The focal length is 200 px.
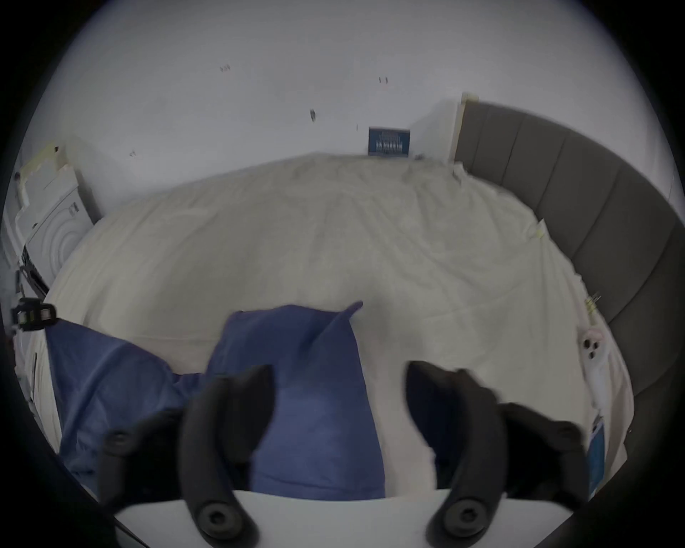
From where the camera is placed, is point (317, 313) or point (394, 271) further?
point (394, 271)

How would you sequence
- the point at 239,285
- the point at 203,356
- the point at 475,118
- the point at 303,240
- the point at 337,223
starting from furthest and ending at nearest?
the point at 475,118 → the point at 337,223 → the point at 303,240 → the point at 239,285 → the point at 203,356

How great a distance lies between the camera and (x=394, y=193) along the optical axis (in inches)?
16.66

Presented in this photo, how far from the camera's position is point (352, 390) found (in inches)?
6.62

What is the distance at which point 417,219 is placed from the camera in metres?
0.35

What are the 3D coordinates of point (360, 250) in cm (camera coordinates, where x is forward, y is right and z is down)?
(29.8, 2.7, -3.6)

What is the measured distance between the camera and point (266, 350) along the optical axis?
186 millimetres

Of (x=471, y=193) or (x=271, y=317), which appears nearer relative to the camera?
(x=271, y=317)

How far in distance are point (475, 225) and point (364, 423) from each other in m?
0.38

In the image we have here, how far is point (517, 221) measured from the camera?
34.2cm

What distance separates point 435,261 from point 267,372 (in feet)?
0.85

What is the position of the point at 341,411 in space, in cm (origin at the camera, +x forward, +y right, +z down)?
(15.4, -0.1, 12.1)

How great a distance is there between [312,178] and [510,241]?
0.50 m

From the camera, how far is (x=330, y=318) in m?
0.22

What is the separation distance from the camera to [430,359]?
0.617 feet

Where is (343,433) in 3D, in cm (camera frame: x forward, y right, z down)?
(14.1, 0.0, 13.8)

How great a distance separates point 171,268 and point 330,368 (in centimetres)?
34.0

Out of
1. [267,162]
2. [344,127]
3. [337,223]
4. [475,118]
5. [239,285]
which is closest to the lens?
[239,285]

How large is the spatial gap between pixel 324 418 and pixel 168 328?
244 mm

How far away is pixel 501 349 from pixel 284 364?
0.24 metres

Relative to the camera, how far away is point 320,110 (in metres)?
0.61

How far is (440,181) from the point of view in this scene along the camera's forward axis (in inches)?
19.36
